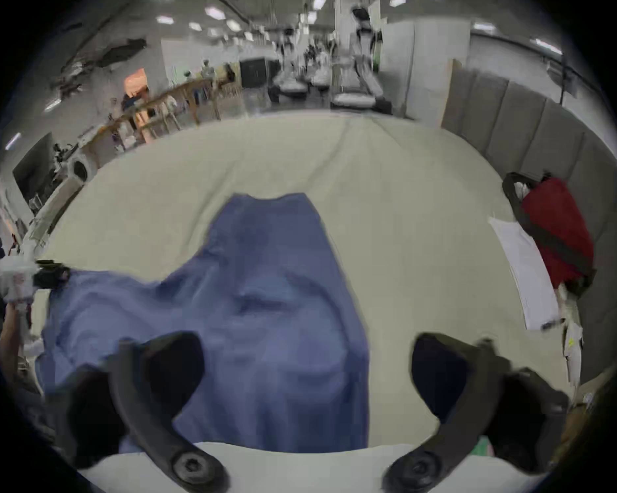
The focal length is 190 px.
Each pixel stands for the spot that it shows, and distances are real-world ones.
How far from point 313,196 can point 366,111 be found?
2.069 meters

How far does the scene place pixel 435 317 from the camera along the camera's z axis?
14.8 cm

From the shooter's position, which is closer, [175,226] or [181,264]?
[181,264]

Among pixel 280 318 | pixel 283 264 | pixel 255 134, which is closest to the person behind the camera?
pixel 280 318

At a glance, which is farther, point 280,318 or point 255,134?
point 255,134

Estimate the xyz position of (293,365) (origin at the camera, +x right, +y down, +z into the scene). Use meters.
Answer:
(-0.012, 0.098, 0.134)

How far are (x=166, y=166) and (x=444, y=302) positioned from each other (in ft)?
2.092

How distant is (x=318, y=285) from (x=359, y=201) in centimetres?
13.8

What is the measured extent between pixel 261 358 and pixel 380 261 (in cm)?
15.0

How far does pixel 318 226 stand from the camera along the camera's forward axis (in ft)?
0.733

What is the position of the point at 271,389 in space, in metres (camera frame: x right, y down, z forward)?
(-0.030, 0.115, 0.120)

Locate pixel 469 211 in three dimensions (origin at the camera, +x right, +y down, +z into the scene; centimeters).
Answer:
(26.9, -5.8, 23.3)

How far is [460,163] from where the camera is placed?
33.3cm

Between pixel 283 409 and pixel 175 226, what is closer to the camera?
pixel 283 409

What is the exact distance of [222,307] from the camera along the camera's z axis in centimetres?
16.5

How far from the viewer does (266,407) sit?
0.110 m

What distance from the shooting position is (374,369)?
0.129 m

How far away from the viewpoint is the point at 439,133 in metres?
0.468

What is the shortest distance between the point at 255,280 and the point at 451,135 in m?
0.772

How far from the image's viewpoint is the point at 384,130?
436mm

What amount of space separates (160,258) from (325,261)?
219 mm

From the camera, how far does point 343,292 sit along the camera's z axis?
17.2 cm

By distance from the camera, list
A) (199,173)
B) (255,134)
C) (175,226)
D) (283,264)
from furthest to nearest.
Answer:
(255,134)
(199,173)
(175,226)
(283,264)
